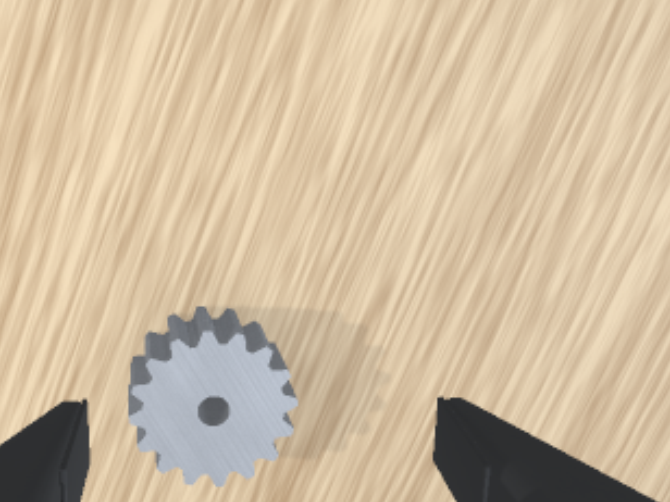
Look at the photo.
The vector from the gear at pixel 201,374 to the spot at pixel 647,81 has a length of 147 millimeters.
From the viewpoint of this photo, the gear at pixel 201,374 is 221 millimeters away.
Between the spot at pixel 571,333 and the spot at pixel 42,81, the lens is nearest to the spot at pixel 42,81.
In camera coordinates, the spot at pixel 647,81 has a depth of 254 millimeters.
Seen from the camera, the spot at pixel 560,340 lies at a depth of 268 millimeters.
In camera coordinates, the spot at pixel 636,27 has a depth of 250 millimeters.
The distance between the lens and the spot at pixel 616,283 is 268 millimeters.
